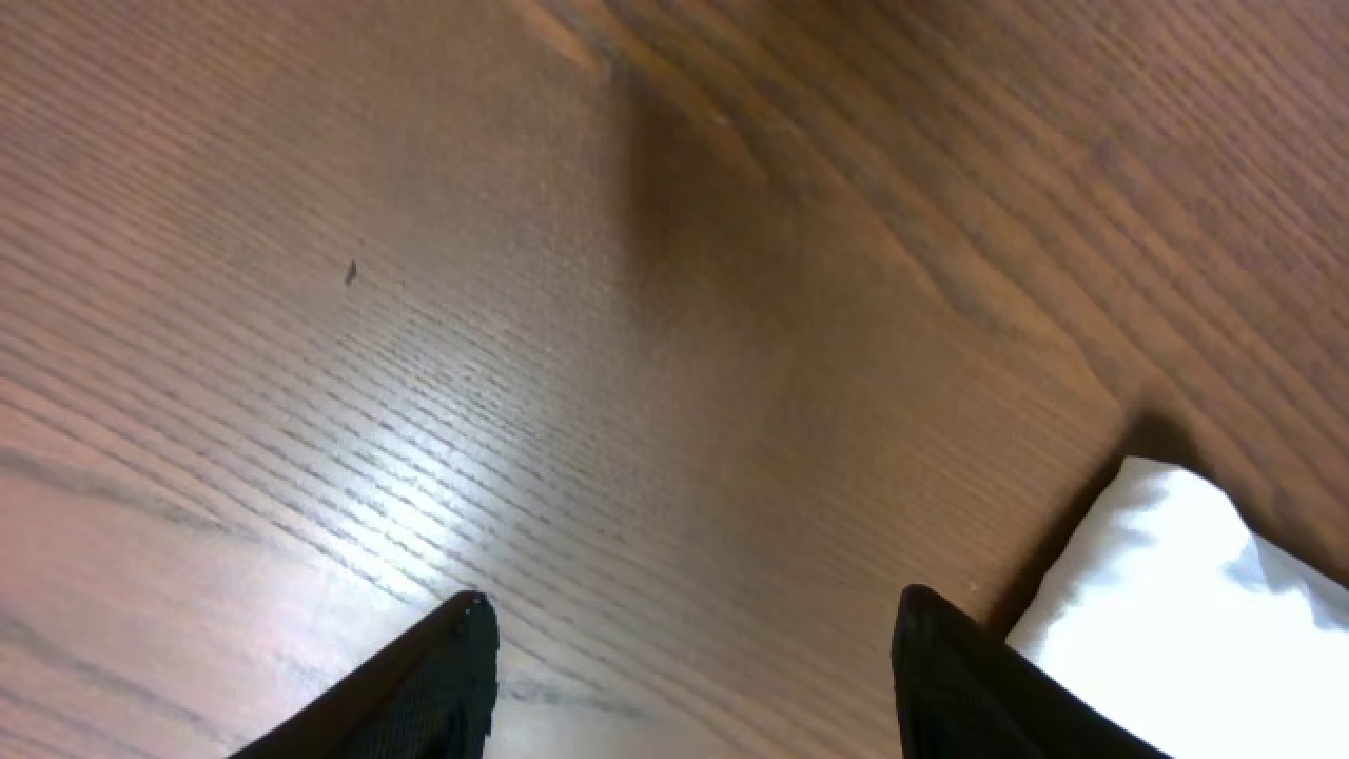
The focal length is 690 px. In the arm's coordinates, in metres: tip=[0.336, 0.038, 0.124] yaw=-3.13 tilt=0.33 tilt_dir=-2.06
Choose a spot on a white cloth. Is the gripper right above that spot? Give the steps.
White cloth: at (1183, 625)
Where the gripper would land: (611, 413)
Gap right in the picture ~ 0.230 m
Gap up in the picture ~ -0.092 m
Picture right, in the arm's axes = (cos(yaw), sin(yaw)) = (cos(-3.13), sin(-3.13)) = (-1.000, -0.012)
Picture up, in the arm's axes = (-sin(yaw), cos(yaw)) = (0.012, -1.000)
Move = gap right * picture right + gap up * picture up = 0.230 * (-1.000, -0.012) + (-0.092) * (0.012, -1.000) = (-0.231, 0.089) m
Target = tip + move = (0.336, 0.038) + (-0.231, 0.089) = (0.105, 0.127) m
Length of the move = sqrt((-0.231)**2 + 0.089**2) = 0.248 m
Lined up (within 0.02 m)? 0.248 >= 0.02, so no
